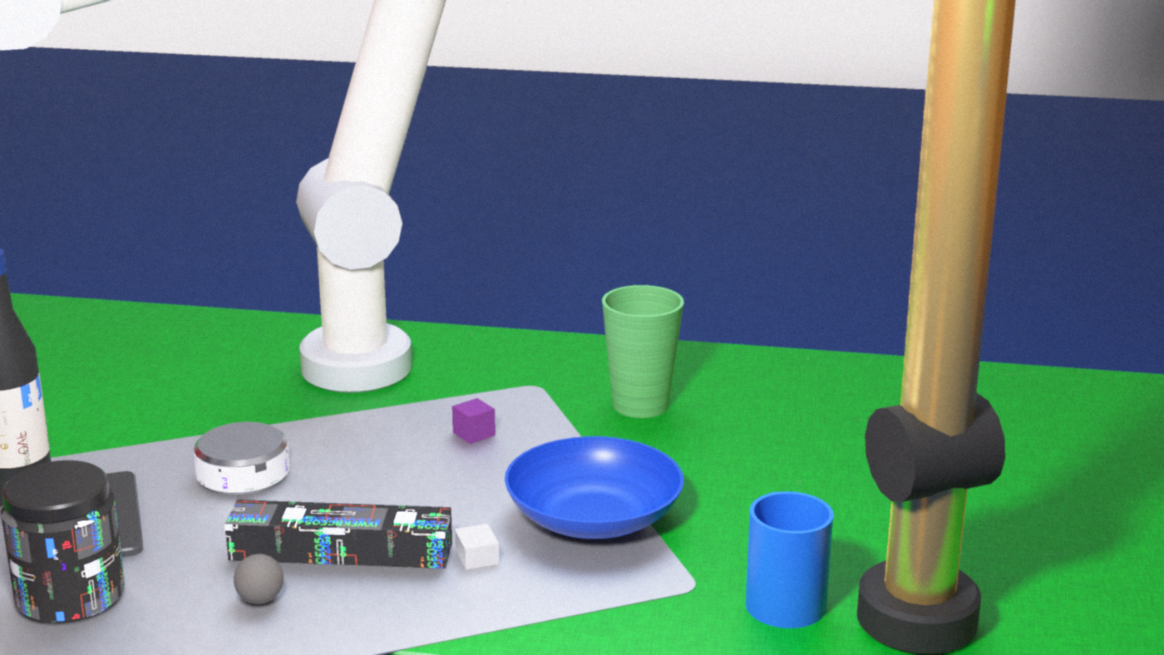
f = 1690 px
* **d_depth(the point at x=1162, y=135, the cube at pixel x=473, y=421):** 3.68 meters
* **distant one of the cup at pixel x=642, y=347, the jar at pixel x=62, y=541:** The cup
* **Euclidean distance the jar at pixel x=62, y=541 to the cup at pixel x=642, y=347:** 0.59 meters
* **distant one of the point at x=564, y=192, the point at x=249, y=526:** The point at x=564, y=192
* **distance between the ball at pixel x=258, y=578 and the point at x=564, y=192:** 3.49 meters
